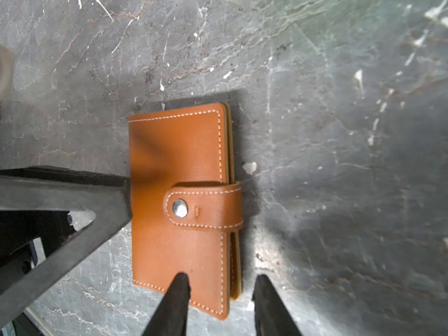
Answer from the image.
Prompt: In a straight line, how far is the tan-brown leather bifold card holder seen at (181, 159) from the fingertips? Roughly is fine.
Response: 6 centimeters

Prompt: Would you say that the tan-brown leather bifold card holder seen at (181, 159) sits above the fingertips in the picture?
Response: yes

